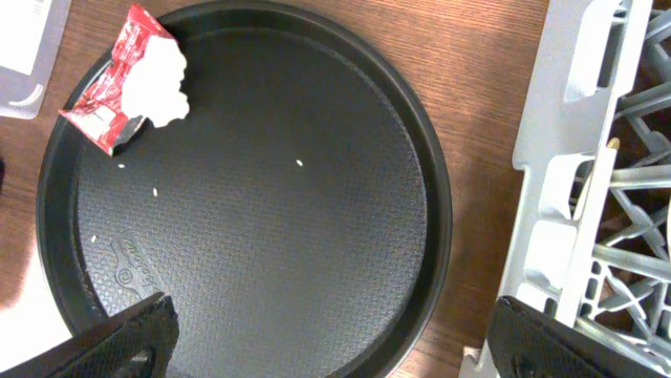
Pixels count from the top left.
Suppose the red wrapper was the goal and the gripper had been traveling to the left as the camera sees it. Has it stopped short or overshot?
stopped short

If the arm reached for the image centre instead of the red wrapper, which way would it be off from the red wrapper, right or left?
right

